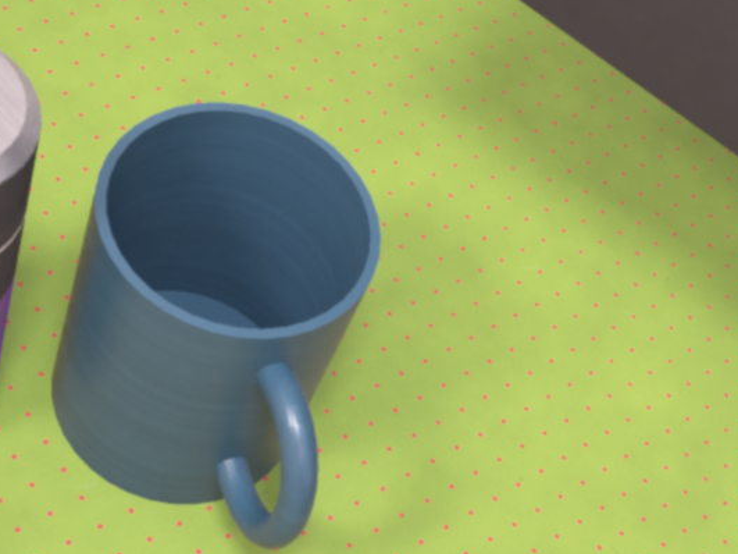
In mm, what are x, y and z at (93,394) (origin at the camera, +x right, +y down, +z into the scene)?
(-79, 34, 450)

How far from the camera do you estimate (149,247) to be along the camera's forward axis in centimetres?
49.2

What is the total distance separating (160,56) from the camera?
1.901 ft

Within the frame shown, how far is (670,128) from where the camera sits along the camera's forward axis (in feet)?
2.085

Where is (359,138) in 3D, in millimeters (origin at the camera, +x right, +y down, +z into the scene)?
(-4, -52, 584)

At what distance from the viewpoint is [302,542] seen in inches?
19.04

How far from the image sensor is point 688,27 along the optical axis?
42.9cm

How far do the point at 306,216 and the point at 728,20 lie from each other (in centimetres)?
13.6

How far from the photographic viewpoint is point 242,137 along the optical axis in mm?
455

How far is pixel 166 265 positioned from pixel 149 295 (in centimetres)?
10.3

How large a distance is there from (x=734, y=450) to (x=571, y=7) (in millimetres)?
188

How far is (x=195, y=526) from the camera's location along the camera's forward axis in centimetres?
47.7

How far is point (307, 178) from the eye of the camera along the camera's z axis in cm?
45.9

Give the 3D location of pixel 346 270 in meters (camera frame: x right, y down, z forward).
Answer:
(-0.006, -0.002, 0.455)

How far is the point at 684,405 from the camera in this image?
556 millimetres
